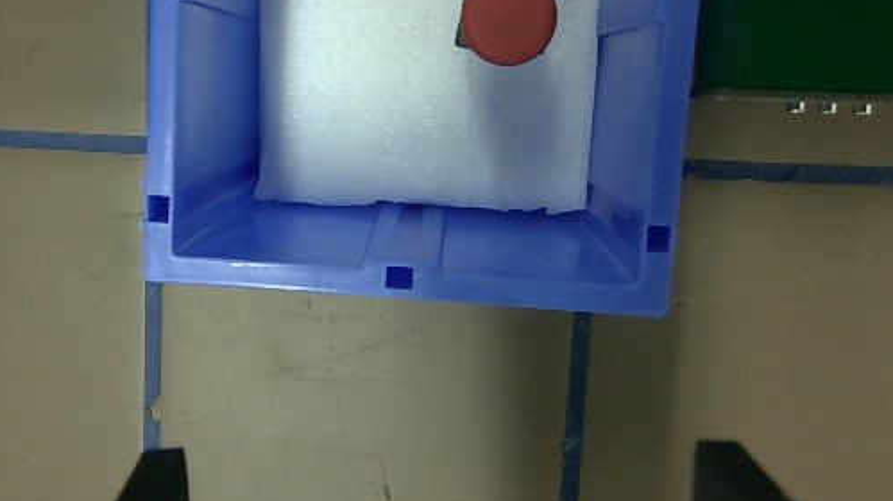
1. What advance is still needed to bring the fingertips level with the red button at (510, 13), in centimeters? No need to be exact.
Approx. 18 centimeters.
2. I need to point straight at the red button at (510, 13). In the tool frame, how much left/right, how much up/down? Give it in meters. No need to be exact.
It's 0.04 meters right and 0.10 meters up in the gripper's frame.
